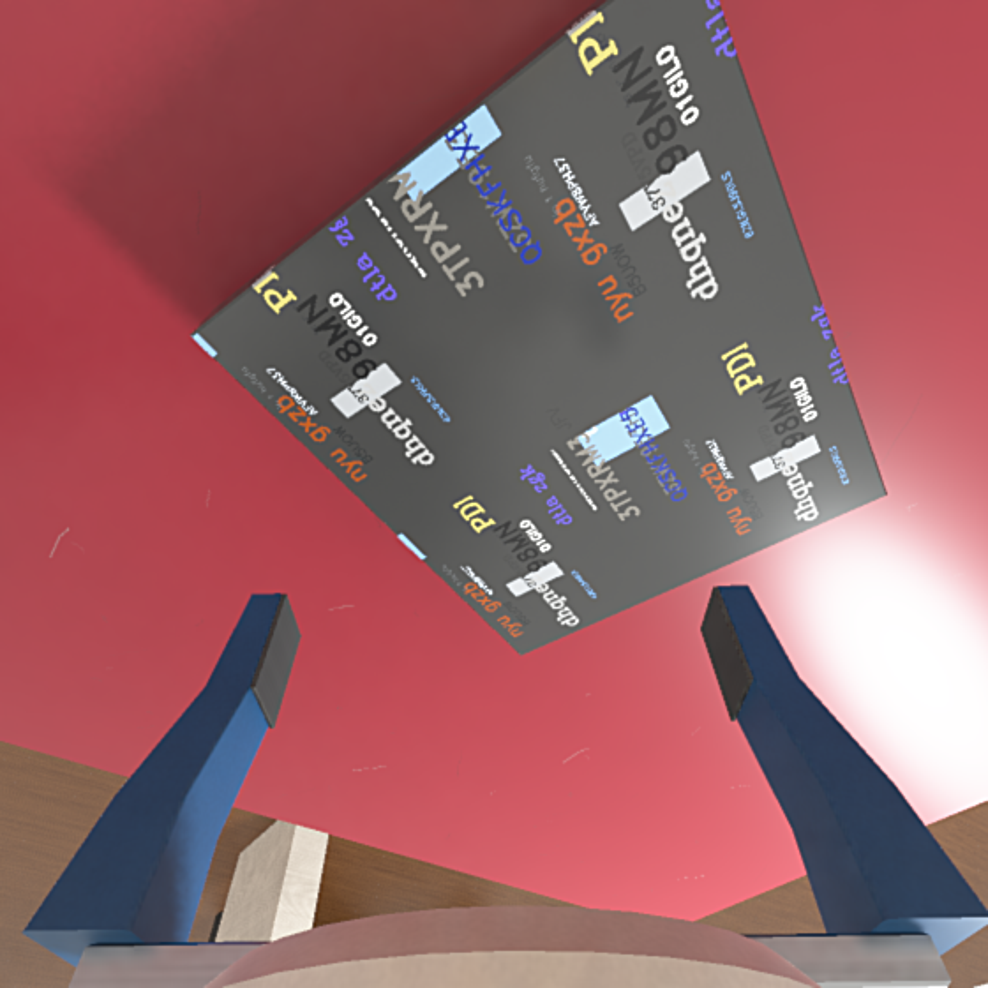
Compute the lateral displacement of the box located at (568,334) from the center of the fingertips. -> Right: 21 millimetres.
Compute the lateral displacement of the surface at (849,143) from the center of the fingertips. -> Right: 97 millimetres.
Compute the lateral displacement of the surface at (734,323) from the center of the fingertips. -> Right: 68 millimetres.
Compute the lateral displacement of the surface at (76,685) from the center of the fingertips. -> Left: 207 millimetres.
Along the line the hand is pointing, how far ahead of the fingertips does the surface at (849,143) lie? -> About 101 millimetres.
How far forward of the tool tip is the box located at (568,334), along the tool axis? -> About 76 millimetres.
